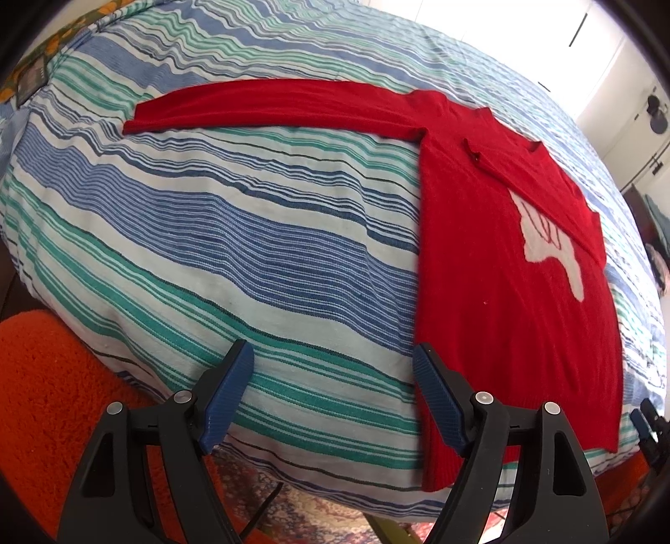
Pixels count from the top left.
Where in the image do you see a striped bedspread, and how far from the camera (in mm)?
x=251, y=251, 142 millimeters
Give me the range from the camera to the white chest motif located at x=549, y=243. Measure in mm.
The z-distance from the camera to the white chest motif located at x=549, y=243 is 209 millimeters.
